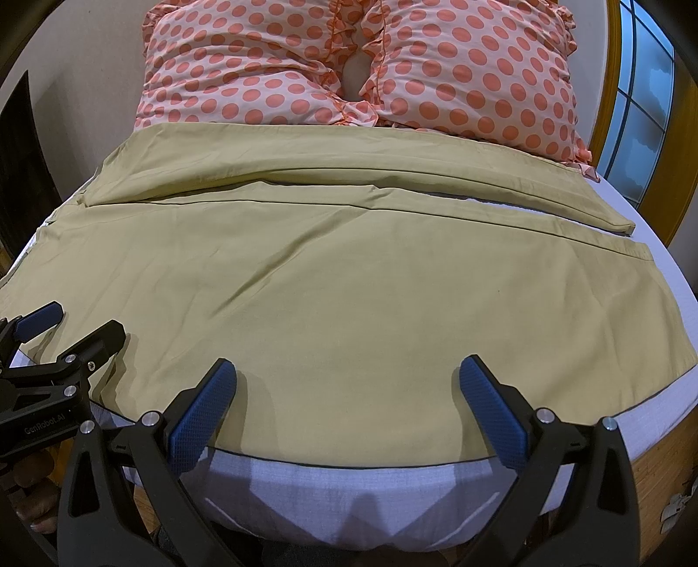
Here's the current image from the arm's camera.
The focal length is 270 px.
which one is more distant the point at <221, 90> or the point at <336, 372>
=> The point at <221, 90>
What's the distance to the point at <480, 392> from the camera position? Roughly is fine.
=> 9 centimetres
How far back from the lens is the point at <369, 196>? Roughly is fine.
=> 20 centimetres
